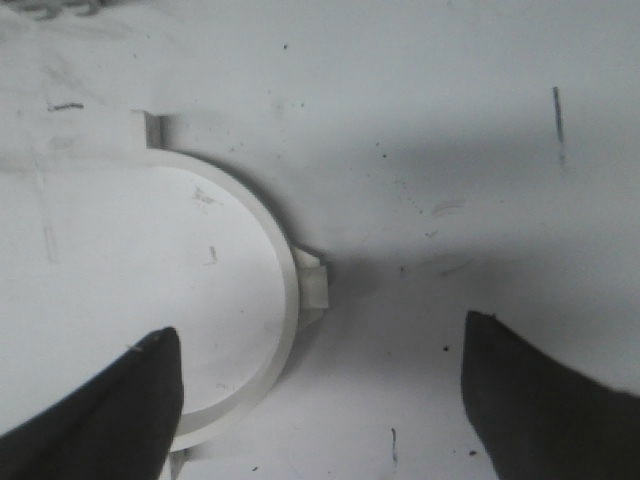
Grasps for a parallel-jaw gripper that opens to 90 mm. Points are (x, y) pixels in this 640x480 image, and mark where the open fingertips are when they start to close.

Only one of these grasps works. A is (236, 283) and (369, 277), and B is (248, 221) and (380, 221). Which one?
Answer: A

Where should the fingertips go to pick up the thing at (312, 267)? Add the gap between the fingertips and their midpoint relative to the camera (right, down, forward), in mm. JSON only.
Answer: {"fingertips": [[224, 340], [370, 284]], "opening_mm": 68, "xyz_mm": [-8, 36, 214]}

